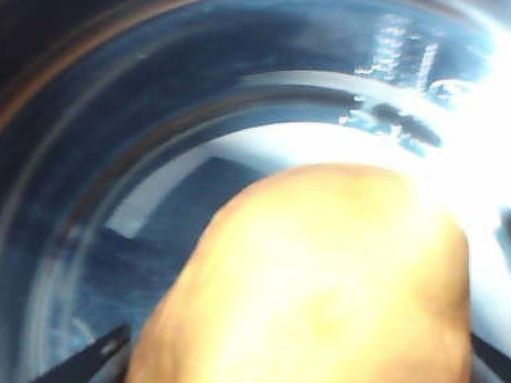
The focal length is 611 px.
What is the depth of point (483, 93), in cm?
13.8
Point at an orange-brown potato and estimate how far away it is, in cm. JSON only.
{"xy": [305, 348], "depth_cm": 8.6}
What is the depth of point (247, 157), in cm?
15.9
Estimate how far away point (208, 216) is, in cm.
15.9
